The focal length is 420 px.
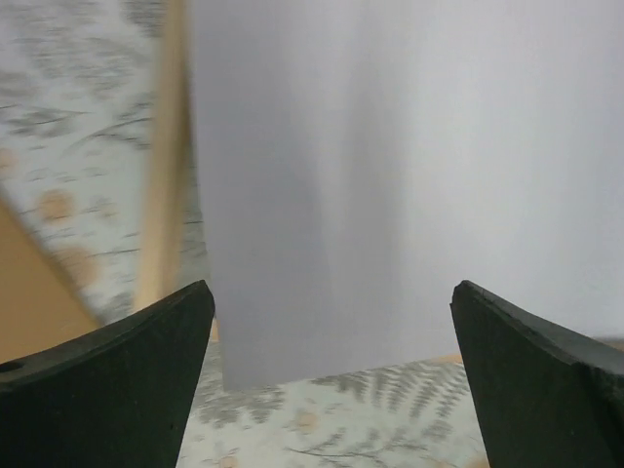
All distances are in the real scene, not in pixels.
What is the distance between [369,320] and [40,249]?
210 mm

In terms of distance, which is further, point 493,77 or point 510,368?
point 493,77

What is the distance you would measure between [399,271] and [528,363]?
19.8 centimetres

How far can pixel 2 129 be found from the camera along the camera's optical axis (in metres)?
0.250

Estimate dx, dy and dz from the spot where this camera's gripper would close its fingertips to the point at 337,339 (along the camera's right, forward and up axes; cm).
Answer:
(1.1, 13.8, -5.2)

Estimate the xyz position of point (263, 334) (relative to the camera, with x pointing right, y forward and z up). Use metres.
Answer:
(-0.032, 0.281, -0.067)

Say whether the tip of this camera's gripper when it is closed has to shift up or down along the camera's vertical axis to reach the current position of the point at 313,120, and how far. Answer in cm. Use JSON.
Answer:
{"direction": "up", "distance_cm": 9.1}

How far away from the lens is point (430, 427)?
0.303 m

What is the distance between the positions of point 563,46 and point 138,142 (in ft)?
0.931

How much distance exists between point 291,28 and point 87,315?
216 millimetres

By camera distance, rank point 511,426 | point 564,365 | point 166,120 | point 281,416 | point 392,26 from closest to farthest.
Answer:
point 564,365 < point 511,426 < point 166,120 < point 392,26 < point 281,416

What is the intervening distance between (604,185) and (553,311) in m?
0.098

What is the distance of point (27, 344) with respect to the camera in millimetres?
262

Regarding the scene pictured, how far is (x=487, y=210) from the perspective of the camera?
0.286 metres

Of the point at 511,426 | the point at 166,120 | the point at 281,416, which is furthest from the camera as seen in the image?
the point at 281,416

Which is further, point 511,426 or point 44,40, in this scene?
point 44,40

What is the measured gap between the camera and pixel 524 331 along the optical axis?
9.2 cm

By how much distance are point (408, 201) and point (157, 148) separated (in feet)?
0.518

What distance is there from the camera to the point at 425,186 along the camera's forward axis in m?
0.279

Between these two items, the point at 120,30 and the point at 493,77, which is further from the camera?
the point at 493,77

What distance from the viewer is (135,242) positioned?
266 millimetres

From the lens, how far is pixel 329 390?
0.955ft

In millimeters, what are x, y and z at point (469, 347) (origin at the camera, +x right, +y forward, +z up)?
(49, 128, -35)

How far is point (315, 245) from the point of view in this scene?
0.909 ft

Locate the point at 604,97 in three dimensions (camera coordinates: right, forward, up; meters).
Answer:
(0.205, 0.284, 0.096)

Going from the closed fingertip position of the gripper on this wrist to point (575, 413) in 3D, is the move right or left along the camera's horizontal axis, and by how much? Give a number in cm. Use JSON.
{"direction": "right", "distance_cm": 3.9}

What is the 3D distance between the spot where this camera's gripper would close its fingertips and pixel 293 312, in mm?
137
